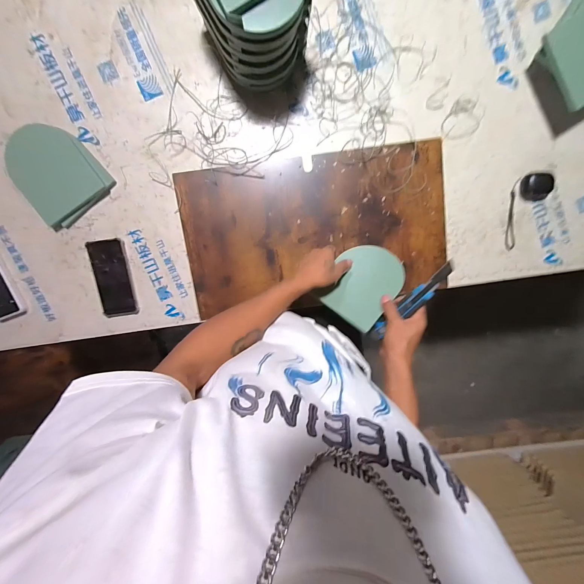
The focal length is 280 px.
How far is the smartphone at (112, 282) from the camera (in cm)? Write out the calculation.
Opposite edges: (103, 240), (121, 316)
Actual span across the line of sight ≈ 17.3 cm
Span in pixels = √((121 - 103)² + (316 - 240)²) = 78 px
Depth = focal length · actual span / span in pixels = 280 · 17.3 / 78 = 62.1 cm
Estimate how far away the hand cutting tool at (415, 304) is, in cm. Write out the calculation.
Opposite edges: (372, 335), (452, 268)
Actual span across the line of sight ≈ 19.2 cm
Span in pixels = √((452 - 372)² + (335 - 268)²) = 104 px
Depth = focal length · actual span / span in pixels = 280 · 19.2 / 104 = 51.7 cm
